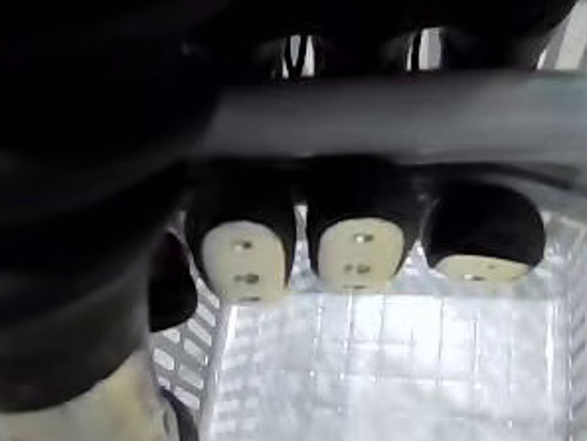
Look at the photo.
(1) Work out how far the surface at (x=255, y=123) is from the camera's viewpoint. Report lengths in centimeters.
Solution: 7.9 centimetres
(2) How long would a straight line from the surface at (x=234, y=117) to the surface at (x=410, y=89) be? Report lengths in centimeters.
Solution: 2.2 centimetres
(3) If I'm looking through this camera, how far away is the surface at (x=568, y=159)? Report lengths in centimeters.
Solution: 7.8 centimetres
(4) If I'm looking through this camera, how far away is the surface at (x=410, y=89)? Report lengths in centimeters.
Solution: 7.9 centimetres
